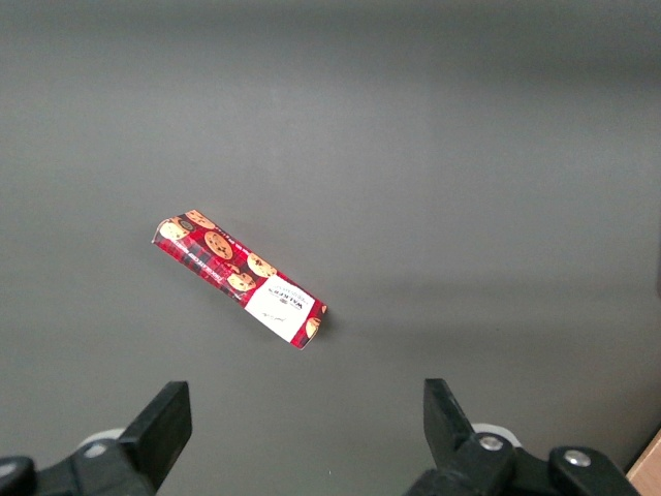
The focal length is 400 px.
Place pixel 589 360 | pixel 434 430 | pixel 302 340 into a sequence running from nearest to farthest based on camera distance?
pixel 434 430 < pixel 302 340 < pixel 589 360

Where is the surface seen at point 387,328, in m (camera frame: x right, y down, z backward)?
(0.078, 0.107, -0.576)

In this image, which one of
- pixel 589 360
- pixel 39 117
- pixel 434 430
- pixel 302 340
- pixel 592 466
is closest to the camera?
pixel 592 466

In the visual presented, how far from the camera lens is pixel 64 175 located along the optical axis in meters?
0.54

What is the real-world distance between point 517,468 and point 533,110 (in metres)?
0.54

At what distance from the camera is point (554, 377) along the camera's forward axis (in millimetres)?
588

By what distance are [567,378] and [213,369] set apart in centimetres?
52.3

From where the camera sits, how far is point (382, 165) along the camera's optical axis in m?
0.54

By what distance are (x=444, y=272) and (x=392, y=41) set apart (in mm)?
313

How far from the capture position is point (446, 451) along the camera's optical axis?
11.0 cm

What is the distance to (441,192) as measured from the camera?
0.55m

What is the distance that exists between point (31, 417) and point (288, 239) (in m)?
0.48

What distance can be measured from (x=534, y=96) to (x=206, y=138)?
0.44m

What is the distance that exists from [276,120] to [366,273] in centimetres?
24.0

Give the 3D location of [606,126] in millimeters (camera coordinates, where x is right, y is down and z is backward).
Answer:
(366, -170, -532)

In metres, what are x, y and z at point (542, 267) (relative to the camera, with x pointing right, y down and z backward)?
(0.294, 0.019, -0.561)

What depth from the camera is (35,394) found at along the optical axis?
0.60 metres

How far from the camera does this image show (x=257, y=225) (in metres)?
0.56

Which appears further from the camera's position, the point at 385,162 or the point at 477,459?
the point at 385,162

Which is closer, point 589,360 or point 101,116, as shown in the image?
point 101,116

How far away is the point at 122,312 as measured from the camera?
1.875 feet

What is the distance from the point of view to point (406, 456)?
2.033ft

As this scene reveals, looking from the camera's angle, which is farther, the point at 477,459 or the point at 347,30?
the point at 347,30
